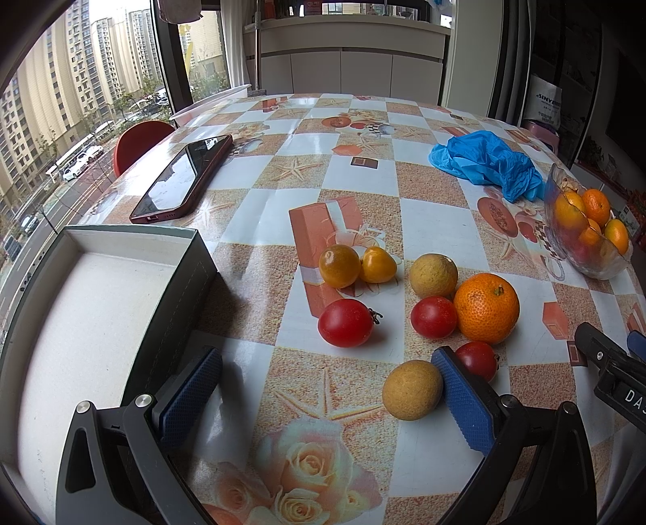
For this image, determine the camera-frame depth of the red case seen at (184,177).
217 millimeters.
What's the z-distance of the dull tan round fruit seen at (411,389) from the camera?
87 millimeters.
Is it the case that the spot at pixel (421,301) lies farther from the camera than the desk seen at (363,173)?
No.
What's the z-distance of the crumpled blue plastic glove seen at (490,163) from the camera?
194 millimeters.
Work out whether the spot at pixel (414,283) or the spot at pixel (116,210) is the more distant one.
The spot at pixel (116,210).
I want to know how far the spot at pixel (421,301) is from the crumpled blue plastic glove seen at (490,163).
190 millimeters.
